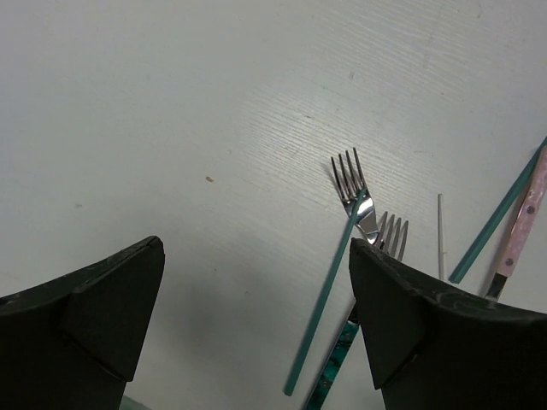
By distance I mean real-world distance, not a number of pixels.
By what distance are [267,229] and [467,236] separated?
171mm

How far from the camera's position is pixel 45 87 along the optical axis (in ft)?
0.983

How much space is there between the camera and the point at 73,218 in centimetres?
29.9

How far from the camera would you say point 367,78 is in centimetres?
28.8

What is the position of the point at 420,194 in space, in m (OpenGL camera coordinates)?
(0.131, 0.012, -0.286)

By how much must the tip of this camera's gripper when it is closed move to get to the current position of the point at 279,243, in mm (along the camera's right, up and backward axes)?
(16, -13, -142)

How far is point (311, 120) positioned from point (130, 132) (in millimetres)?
160

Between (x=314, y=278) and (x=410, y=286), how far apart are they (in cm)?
20.5

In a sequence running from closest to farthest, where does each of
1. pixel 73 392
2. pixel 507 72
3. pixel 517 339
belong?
pixel 517 339
pixel 73 392
pixel 507 72

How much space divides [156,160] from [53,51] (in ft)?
0.452

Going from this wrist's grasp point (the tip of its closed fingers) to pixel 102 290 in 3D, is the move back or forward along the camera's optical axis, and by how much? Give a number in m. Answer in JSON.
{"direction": "back", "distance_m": 0.054}

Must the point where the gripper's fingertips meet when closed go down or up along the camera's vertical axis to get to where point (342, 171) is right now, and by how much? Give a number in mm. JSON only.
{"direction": "up", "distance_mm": 48}

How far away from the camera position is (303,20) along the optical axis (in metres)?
0.290

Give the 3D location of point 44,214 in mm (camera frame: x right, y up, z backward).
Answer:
(-201, -6, -300)

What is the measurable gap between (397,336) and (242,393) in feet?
0.797

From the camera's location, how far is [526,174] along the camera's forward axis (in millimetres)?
280

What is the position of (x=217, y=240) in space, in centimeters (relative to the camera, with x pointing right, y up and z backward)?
(-4.3, -2.8, -29.3)

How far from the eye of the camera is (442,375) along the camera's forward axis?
0.230ft

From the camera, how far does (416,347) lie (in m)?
0.081

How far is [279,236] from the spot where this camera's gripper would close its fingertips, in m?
0.143

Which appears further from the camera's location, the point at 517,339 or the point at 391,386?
the point at 391,386

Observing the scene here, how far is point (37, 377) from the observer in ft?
0.232

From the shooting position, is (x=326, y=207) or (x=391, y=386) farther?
(x=326, y=207)

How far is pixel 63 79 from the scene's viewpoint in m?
0.299

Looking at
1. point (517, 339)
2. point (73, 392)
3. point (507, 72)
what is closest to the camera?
point (517, 339)

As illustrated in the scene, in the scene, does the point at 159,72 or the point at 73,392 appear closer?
the point at 73,392

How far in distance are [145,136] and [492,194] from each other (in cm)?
30.5
